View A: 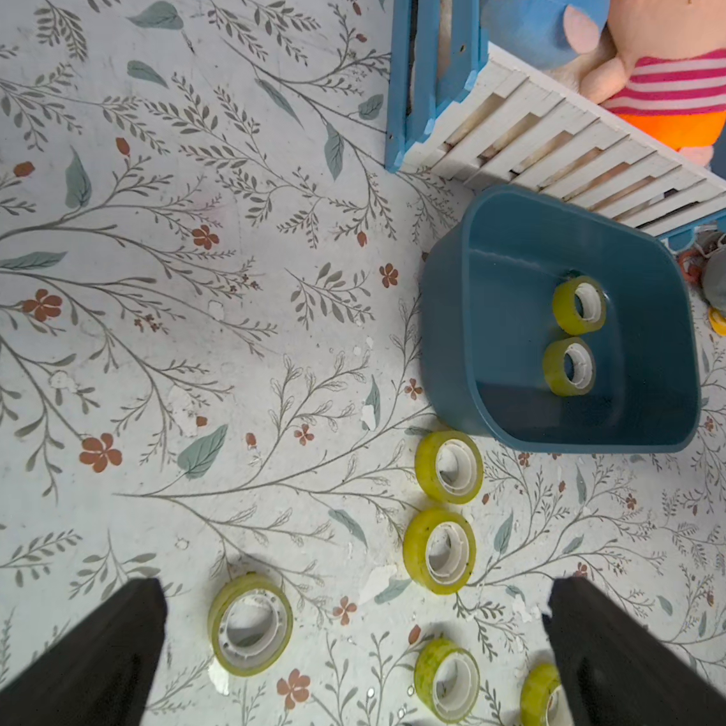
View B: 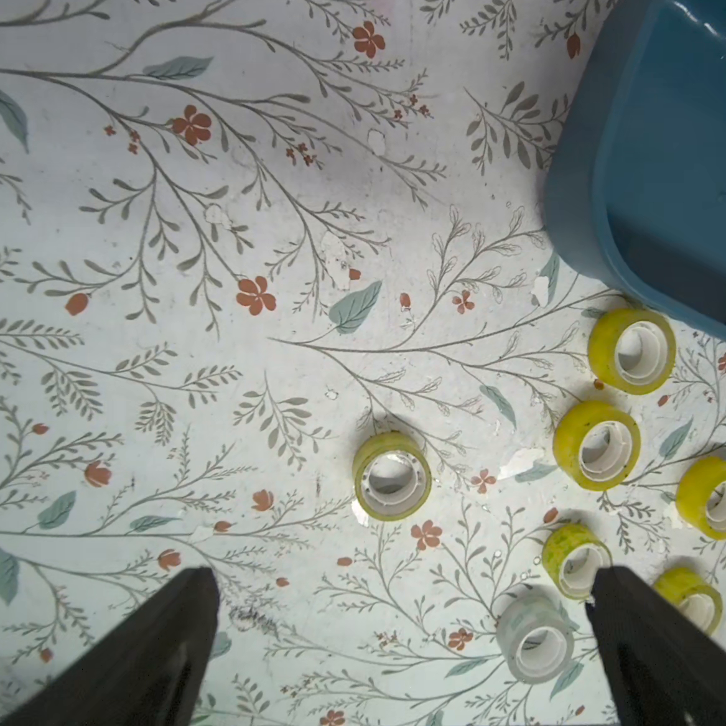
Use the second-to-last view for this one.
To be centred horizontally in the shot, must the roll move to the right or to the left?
right
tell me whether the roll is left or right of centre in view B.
right
